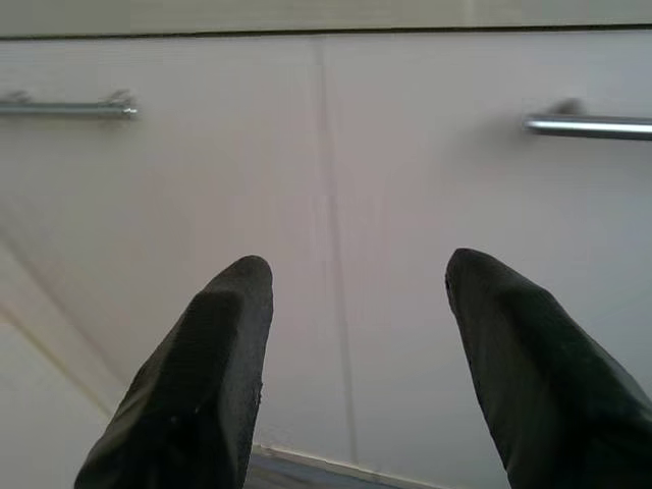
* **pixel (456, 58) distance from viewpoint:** 23.1cm.
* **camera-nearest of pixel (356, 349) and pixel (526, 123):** Pixel (526, 123).
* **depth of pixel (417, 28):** 22.3cm.
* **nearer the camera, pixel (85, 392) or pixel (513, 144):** Pixel (513, 144).
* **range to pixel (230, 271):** 8.8cm.
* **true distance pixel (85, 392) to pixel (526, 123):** 75.1cm.
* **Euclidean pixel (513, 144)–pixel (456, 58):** 6.6cm.
